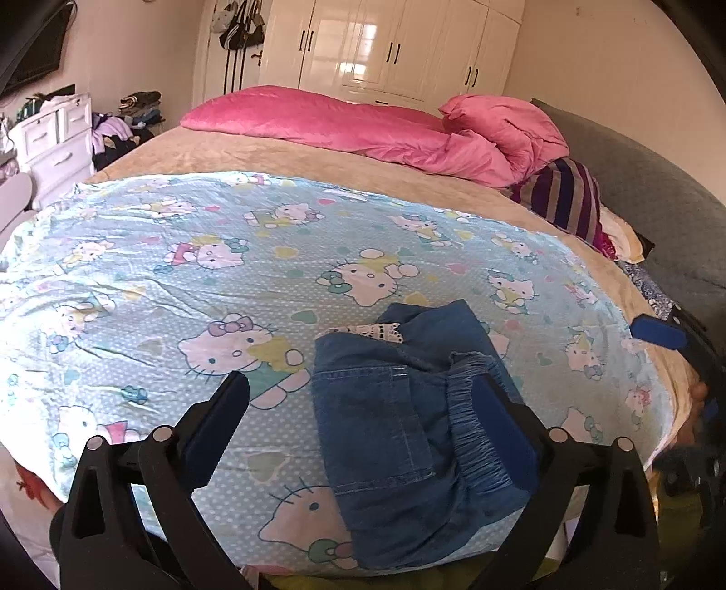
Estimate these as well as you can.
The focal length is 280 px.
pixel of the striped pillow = (563, 199)
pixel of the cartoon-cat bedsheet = (226, 272)
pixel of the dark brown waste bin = Not found
